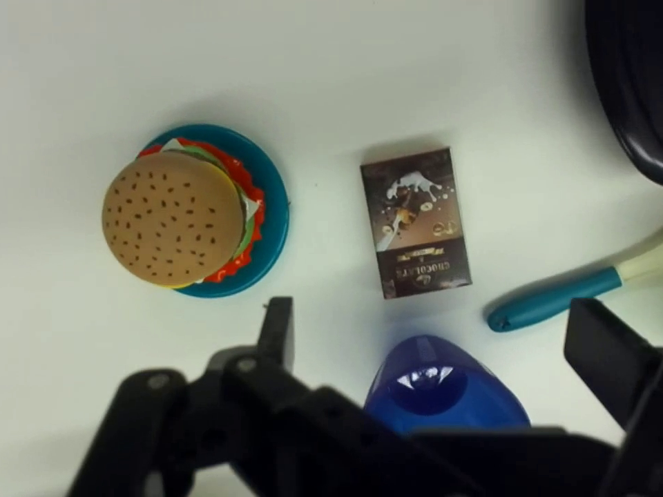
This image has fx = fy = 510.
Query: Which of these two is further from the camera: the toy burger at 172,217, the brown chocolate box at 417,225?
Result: My answer is the brown chocolate box.
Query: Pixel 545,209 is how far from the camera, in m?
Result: Around 0.282 metres.
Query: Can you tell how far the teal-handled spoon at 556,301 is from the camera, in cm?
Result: I'd say 27.8 centimetres.
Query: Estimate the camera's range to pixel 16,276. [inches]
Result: That's 12.4 inches.
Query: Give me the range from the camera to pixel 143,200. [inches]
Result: I'd estimate 9.1 inches.
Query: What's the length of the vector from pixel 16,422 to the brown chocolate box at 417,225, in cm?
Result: Close to 28.9 centimetres.
